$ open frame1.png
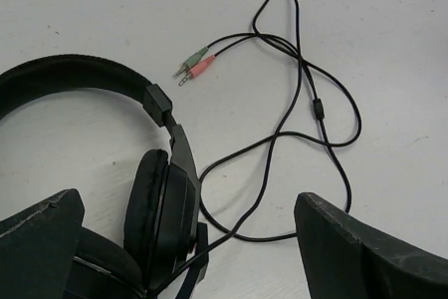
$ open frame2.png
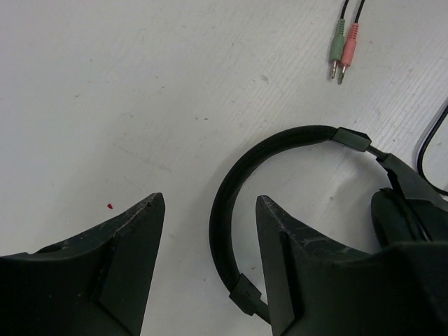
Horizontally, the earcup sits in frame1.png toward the left.
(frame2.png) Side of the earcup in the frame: right.
